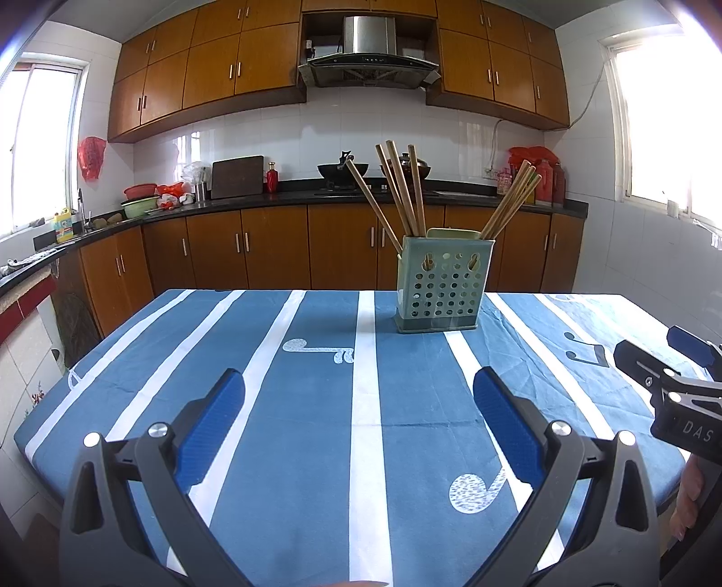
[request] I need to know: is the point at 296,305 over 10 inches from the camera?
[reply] Yes
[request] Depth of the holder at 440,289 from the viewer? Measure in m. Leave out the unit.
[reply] 0.368
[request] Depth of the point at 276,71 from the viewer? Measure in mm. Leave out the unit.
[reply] 1202
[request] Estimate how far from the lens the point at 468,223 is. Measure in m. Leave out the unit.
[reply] 1.443
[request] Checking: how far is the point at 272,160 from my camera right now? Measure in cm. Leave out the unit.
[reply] 174.5
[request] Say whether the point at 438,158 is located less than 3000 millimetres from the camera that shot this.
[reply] Yes
